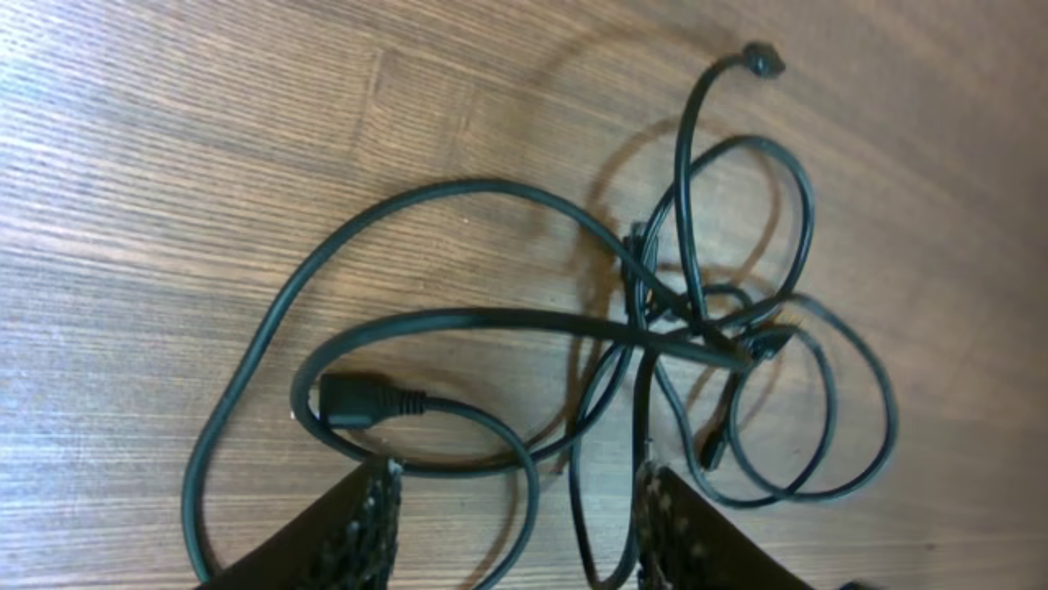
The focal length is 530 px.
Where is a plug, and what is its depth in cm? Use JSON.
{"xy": [362, 399], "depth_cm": 20.8}
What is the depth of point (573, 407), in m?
0.27
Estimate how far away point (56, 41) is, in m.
0.15
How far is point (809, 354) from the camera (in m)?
0.34
